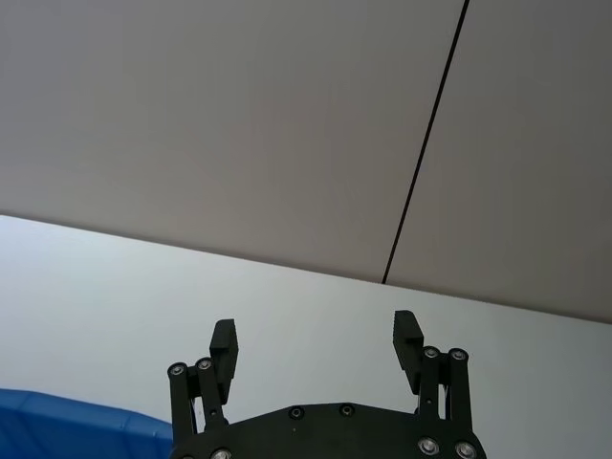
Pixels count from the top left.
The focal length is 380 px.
Input: does point (260, 186) exceed 100 centimeters in distance from the camera
Output: No
Input: Verify: point (151, 66) has smaller depth from the camera than point (522, 64).
Output: No
Input: Which of point (321, 32) and point (244, 293) is at the greater distance from the camera?
Output: Checking point (321, 32) against point (244, 293), the farther from the camera turns out to be point (244, 293).
Input: Is point (493, 226) less than 20 centimeters away from where the picture was taken?
Output: No
Input: What depth would a depth sensor at the camera report for point (404, 166)? In centimeters, please.
Output: The distance from the camera to point (404, 166) is 39.3 centimeters.
Input: What is the direct line distance between point (244, 293) and point (321, 32)? In centimeters, please.
Output: The 3D distance between point (244, 293) and point (321, 32) comes to 29.4 centimeters.
Input: Please give distance of point (151, 66) from point (260, 186). In centimeters, please.
Output: Point (151, 66) and point (260, 186) are 16.8 centimeters apart.
